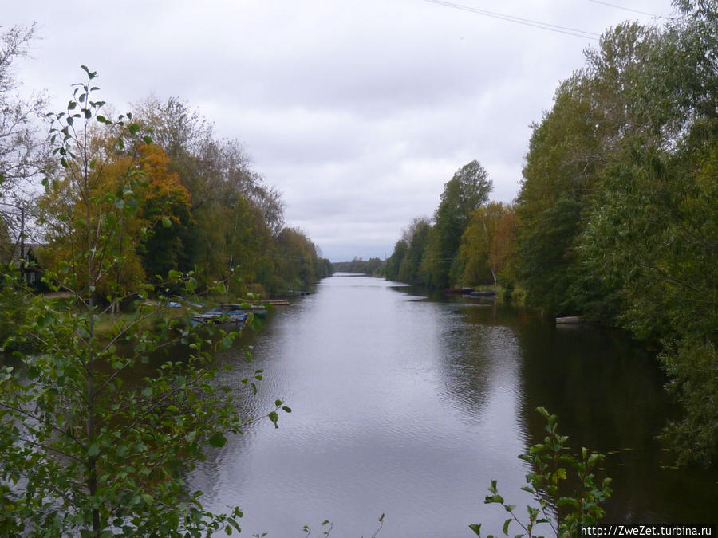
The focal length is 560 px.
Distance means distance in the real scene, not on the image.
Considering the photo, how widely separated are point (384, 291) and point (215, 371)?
72451 millimetres

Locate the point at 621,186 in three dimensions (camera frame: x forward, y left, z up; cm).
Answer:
(937, -440, 139)

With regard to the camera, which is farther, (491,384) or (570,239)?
(570,239)

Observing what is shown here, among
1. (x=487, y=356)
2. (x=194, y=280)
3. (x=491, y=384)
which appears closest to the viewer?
(x=194, y=280)

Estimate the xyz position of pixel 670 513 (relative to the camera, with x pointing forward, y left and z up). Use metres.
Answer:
(7.95, -4.43, -3.48)

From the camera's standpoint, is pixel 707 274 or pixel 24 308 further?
pixel 707 274

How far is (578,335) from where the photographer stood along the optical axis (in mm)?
26438

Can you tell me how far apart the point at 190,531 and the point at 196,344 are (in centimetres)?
96

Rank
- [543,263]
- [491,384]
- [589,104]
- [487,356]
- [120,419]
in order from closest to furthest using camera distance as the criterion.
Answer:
1. [120,419]
2. [491,384]
3. [487,356]
4. [589,104]
5. [543,263]

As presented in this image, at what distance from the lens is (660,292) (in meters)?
10.0

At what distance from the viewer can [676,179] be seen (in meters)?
8.84

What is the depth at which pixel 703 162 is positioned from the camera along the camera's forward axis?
10.0m

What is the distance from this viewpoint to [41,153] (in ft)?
40.7

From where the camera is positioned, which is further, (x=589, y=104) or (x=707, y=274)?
(x=589, y=104)

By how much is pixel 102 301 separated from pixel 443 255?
168 feet

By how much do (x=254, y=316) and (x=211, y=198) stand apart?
107 feet

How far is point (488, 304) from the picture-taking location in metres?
46.4

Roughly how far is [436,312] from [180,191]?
2077cm

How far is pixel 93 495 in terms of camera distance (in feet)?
9.27

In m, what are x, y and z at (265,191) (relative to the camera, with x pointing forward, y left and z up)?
(47.03, 7.89, 6.51)

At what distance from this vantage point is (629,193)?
912cm

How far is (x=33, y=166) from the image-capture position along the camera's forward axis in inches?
466

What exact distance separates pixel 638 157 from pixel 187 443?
342 inches
